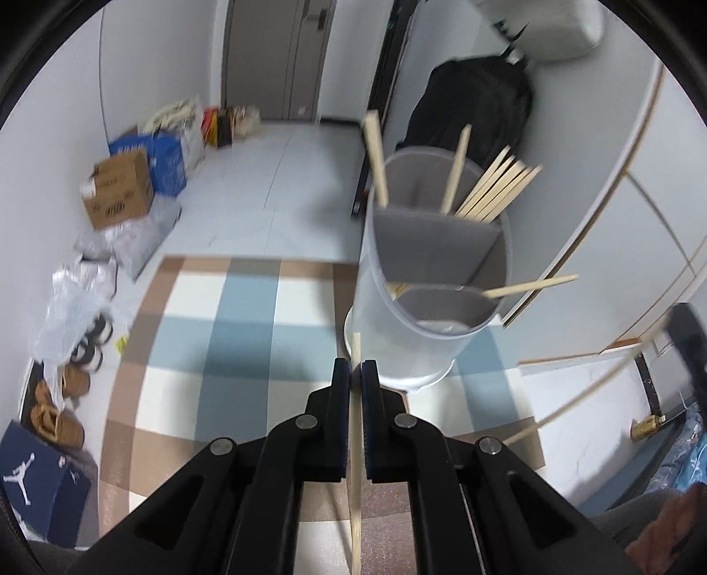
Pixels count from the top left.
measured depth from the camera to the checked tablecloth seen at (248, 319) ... 286 mm.
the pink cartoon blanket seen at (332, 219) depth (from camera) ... Not in view.
